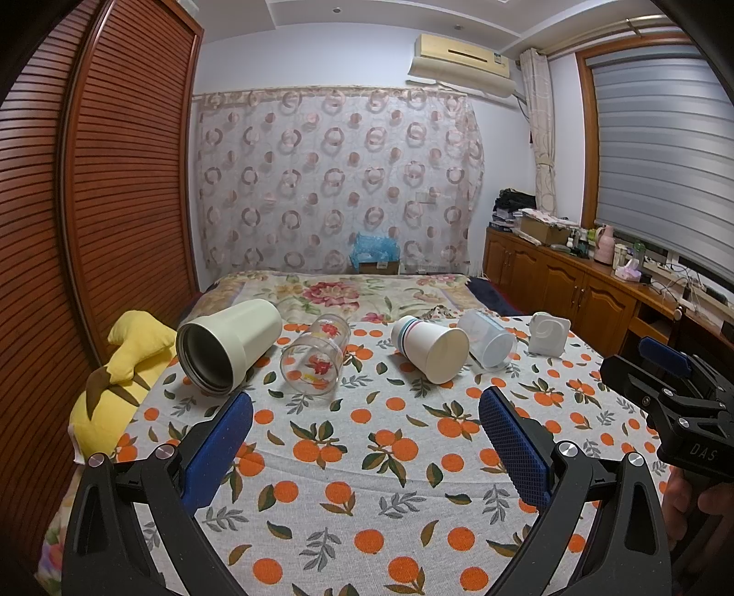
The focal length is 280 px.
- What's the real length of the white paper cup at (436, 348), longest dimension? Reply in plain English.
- 9.8 cm, roughly.
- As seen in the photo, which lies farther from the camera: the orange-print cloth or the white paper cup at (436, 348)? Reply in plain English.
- The white paper cup is deeper.
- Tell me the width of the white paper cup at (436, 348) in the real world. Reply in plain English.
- 5.7 cm wide.
